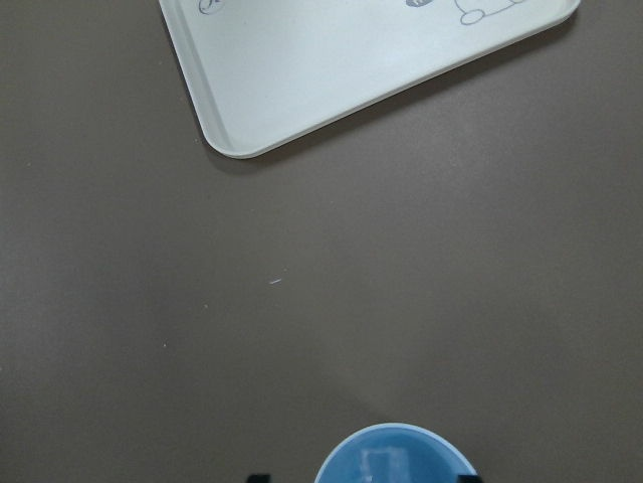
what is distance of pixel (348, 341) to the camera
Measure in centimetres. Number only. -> 30.0
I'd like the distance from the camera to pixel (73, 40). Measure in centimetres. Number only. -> 43.1
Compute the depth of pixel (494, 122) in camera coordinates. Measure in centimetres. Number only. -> 33.1
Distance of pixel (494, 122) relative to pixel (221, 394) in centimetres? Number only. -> 26.5
